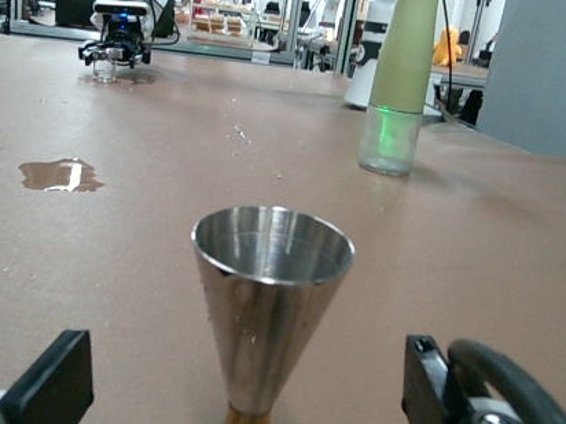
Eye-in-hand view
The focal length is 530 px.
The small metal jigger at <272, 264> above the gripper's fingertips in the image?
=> Yes.
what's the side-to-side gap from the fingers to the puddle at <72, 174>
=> Around 19.8 centimeters to the left.
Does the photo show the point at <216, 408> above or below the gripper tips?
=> The point at <216, 408> appears below the gripper tips in the photo.
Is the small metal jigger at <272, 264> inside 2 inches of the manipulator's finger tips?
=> yes
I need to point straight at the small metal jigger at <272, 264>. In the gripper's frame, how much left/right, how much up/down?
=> It's 0.7 centimeters to the right and 2.7 centimeters up in the gripper's frame.
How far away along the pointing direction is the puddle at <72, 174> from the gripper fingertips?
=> It's 36.5 centimeters.
